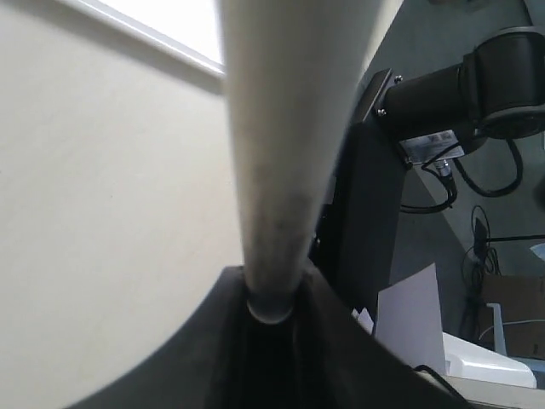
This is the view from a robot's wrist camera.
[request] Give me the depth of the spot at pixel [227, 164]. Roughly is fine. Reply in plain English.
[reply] The spot at pixel [227, 164] sits 34 cm from the camera.
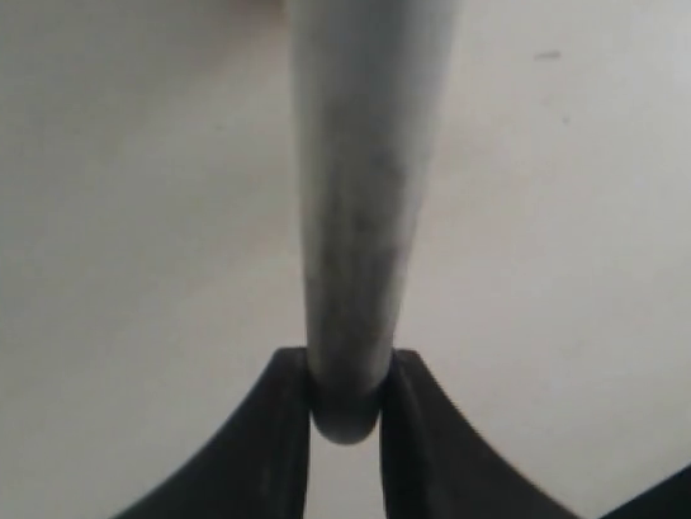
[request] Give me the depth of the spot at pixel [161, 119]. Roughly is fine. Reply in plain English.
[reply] The spot at pixel [161, 119] sits 28 cm from the camera.
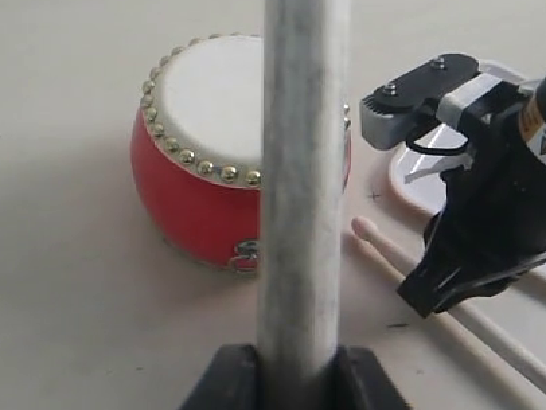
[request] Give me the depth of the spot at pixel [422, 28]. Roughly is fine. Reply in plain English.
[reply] The spot at pixel [422, 28] sits 62 cm from the camera.
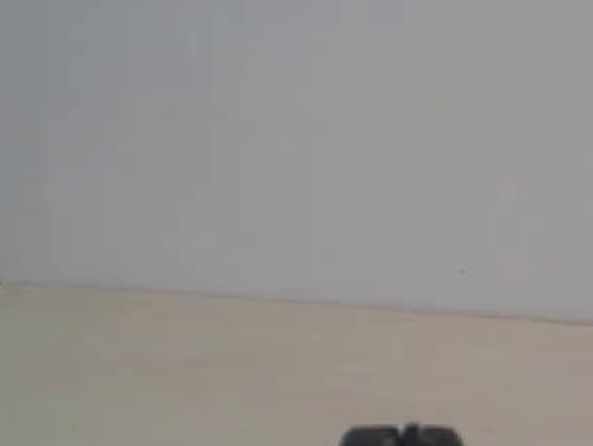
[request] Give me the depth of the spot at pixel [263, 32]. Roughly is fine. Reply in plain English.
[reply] The spot at pixel [263, 32] sits 65 cm from the camera.
